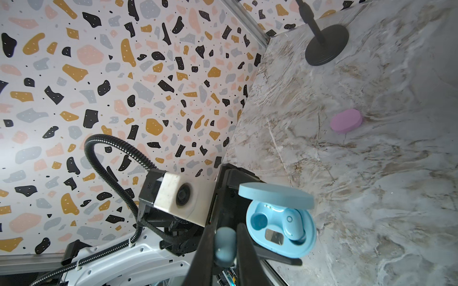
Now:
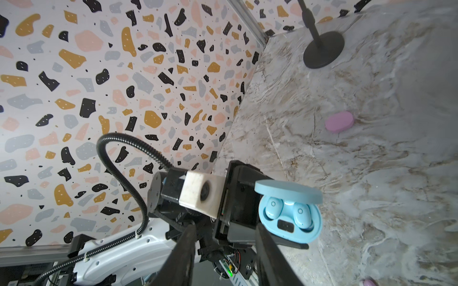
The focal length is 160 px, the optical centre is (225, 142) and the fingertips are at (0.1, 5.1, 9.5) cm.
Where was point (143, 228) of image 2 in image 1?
[137, 236]
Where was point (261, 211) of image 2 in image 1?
[248, 218]
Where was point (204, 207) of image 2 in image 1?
[182, 213]
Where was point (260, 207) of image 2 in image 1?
[248, 215]
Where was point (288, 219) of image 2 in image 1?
[276, 229]
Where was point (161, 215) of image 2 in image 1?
[147, 223]
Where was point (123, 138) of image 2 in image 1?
[107, 140]
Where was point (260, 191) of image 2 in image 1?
[244, 195]
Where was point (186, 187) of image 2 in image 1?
[162, 190]
